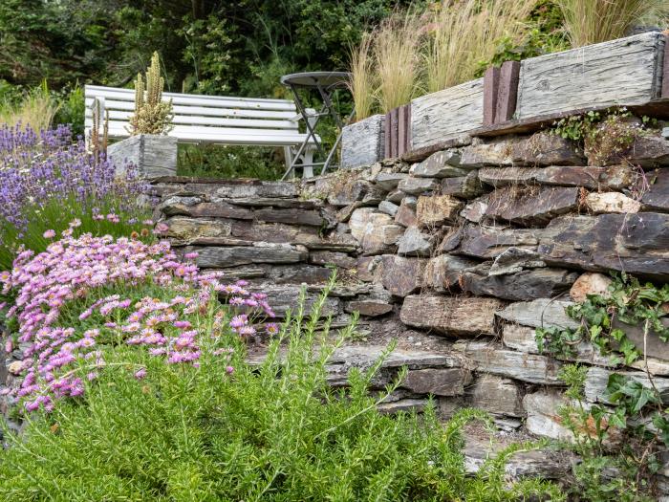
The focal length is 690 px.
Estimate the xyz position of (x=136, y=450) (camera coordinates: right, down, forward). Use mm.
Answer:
(-485, 489, 1688)

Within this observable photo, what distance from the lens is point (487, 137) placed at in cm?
318

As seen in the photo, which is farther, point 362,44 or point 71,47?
point 71,47

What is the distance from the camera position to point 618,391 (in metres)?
2.37

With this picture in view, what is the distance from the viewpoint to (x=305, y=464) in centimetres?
160

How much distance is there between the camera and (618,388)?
2.38 meters

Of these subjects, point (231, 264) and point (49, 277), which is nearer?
point (49, 277)

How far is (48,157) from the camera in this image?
4848 millimetres

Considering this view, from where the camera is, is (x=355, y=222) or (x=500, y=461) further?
(x=355, y=222)

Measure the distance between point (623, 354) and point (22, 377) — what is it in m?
2.44

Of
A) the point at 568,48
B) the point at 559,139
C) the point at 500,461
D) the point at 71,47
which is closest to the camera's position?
the point at 500,461

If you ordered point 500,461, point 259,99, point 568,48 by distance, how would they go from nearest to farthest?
point 500,461 < point 568,48 < point 259,99

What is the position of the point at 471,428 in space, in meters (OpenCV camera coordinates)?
(0.57, 0.74, 2.86)

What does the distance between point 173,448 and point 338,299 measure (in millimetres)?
1886

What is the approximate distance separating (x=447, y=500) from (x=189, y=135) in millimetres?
5009

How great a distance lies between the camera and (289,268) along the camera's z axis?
3.94 meters

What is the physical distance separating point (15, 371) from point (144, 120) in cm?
264

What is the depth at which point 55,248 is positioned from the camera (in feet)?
11.4

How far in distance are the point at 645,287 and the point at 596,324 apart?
0.22 meters

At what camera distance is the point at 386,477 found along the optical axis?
1554mm

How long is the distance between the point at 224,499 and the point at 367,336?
194 cm

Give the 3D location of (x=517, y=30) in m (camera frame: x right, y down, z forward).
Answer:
(0.99, -1.19, 3.73)

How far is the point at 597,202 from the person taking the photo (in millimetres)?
2627
